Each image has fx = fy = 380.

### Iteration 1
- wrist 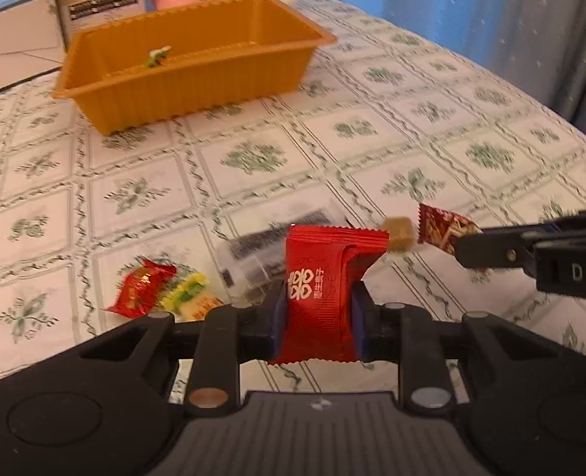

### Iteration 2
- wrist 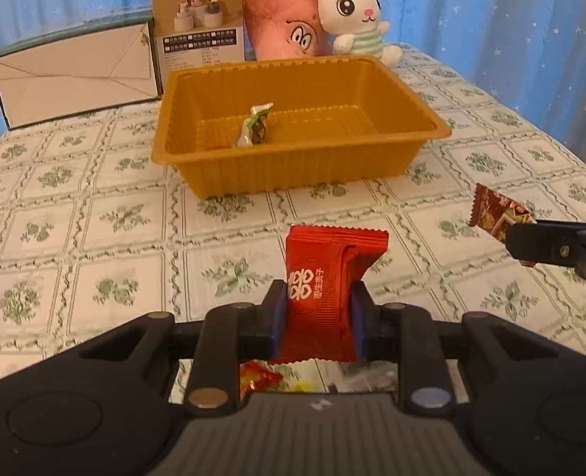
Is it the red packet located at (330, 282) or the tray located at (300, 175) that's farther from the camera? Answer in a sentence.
My answer is the tray.
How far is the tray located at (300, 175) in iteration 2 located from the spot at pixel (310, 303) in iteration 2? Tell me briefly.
Looks like 9.1 inches.
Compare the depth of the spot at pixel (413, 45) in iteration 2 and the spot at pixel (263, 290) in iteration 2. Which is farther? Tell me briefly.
The spot at pixel (413, 45) in iteration 2, I'd say.
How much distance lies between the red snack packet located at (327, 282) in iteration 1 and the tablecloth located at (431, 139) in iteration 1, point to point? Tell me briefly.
Close to 10.0 inches.
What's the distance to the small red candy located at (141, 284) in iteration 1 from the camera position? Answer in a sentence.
The camera is 8.2 inches from the small red candy located at (141, 284) in iteration 1.
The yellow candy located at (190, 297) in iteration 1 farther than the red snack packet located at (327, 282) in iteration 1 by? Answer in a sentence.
It's 2.9 inches deeper.
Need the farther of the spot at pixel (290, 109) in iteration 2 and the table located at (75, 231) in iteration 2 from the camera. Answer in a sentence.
The spot at pixel (290, 109) in iteration 2 is further away.
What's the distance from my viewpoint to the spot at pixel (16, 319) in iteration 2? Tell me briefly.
10.1 inches.
